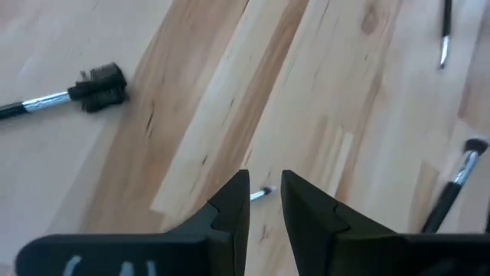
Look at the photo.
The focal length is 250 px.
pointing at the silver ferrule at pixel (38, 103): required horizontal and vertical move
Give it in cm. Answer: left: 11.9, then up: 2.9
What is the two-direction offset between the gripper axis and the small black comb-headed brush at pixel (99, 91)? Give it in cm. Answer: left: 9.3, then up: 3.4
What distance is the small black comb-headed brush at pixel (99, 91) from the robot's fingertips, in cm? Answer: 10.7
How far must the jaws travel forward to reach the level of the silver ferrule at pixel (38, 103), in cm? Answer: 3.0
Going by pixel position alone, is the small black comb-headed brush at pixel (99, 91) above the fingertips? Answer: yes
